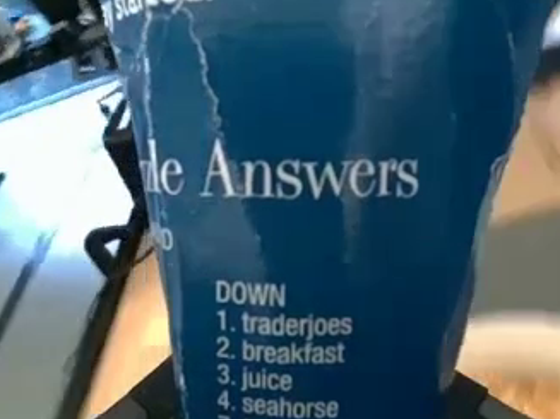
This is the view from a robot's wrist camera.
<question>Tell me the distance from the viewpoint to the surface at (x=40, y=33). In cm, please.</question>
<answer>About 202.7 centimeters.</answer>
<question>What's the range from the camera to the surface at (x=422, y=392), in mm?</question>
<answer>About 63 millimeters.</answer>
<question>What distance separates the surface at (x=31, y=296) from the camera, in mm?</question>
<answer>About 2161 millimeters.</answer>
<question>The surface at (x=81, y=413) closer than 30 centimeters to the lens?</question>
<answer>No.</answer>
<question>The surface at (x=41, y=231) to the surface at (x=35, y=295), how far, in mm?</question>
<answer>About 455 millimeters.</answer>
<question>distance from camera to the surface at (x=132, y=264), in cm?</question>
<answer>About 73.8 centimeters.</answer>
